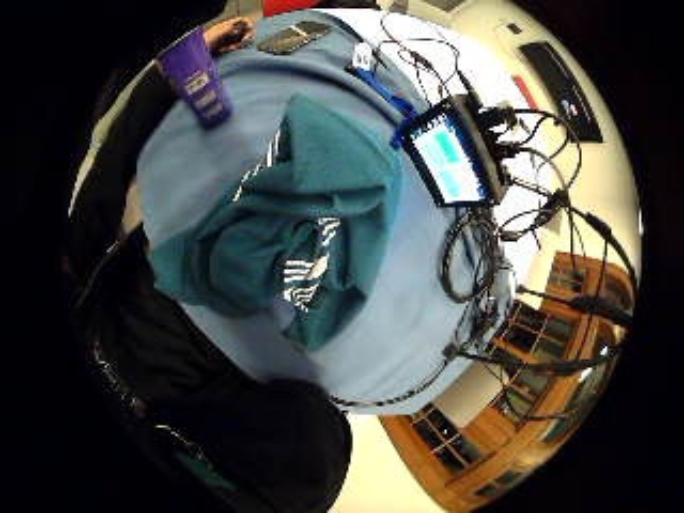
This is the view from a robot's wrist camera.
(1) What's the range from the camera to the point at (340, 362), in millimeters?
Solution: about 210 millimeters
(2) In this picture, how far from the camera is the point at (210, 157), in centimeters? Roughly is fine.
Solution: about 13 centimeters
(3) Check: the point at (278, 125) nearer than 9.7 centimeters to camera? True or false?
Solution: false
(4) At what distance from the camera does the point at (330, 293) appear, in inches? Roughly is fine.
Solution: about 7 inches
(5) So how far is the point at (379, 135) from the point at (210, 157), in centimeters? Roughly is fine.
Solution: about 21 centimeters
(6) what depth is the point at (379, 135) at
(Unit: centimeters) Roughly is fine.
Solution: about 18 centimeters
